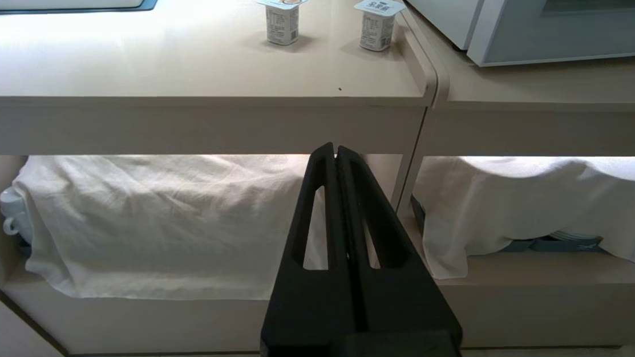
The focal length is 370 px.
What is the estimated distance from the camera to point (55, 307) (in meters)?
0.839

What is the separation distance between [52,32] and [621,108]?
849 mm

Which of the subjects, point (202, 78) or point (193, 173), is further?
point (193, 173)

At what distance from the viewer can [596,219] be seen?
84.1 cm

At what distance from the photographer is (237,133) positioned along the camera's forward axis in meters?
0.502

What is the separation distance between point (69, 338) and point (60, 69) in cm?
80.2

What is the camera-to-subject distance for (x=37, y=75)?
479 mm

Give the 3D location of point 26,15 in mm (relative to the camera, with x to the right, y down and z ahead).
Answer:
(-514, -289, 627)

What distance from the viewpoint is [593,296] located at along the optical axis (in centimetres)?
92.3

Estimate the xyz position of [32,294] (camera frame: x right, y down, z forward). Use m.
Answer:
(-0.633, 0.259, 0.799)

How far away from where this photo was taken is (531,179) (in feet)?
2.535

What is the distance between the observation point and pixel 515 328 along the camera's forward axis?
1.036 metres

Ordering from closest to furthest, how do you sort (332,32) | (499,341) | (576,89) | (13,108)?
(13,108), (576,89), (332,32), (499,341)

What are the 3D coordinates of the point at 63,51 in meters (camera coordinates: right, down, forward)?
(-0.379, -0.189, 0.532)

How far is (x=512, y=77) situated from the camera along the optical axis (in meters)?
0.532

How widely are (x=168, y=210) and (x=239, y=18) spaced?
0.413m

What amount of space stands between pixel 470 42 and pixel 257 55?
0.314 m

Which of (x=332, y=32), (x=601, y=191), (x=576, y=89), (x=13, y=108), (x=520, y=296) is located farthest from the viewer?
(x=520, y=296)

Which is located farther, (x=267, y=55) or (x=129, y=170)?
(x=129, y=170)

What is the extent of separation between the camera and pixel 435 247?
880 mm

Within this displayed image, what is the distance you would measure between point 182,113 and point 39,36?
31.8 centimetres

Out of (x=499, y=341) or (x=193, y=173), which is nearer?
(x=193, y=173)

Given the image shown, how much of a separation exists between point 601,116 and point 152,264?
0.857 meters
